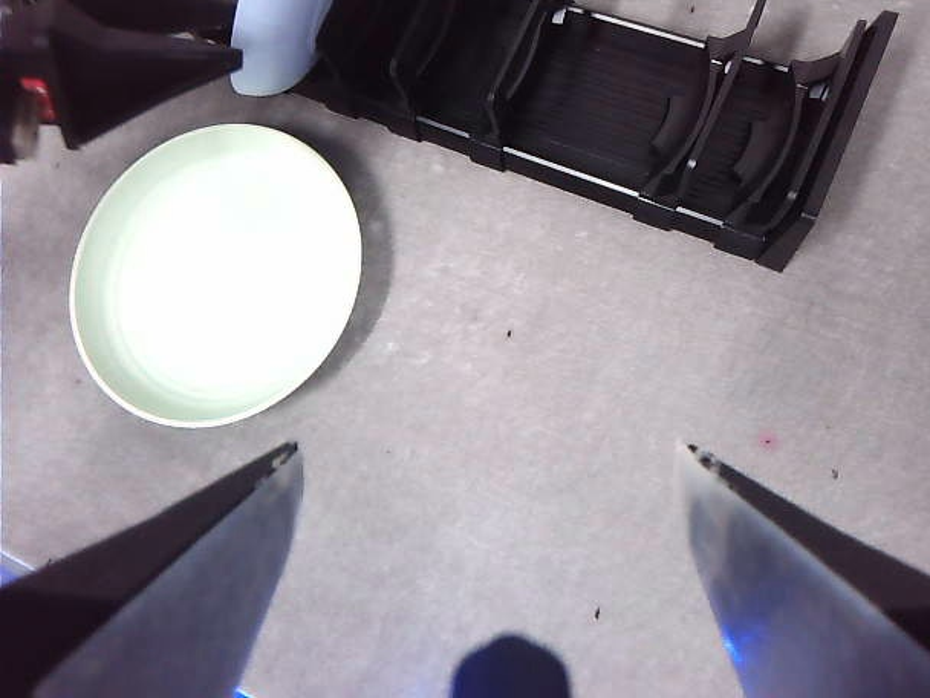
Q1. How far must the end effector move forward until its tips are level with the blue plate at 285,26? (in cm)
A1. Approx. 25.5 centimeters

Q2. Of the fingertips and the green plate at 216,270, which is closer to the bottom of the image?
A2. The fingertips

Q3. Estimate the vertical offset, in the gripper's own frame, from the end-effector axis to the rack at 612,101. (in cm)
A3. Up: 4.8 centimeters

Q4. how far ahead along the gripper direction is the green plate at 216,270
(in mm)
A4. Approx. 333 millimeters

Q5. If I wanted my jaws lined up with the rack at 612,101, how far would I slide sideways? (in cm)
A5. Right: 7.1 centimeters

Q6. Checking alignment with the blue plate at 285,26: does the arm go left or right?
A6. Left

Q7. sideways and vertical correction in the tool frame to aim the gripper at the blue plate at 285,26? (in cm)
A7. Left: 10.5 centimeters, up: 8.7 centimeters

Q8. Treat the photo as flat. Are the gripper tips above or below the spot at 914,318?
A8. Below

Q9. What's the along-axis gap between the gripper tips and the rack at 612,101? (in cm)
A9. Approx. 34.1 centimeters

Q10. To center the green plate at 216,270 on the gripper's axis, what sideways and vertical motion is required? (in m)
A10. Left: 0.191 meters, down: 0.059 meters

